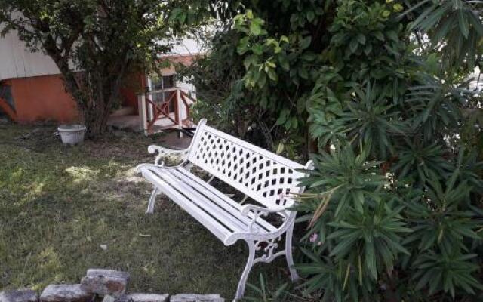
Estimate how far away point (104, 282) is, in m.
2.98
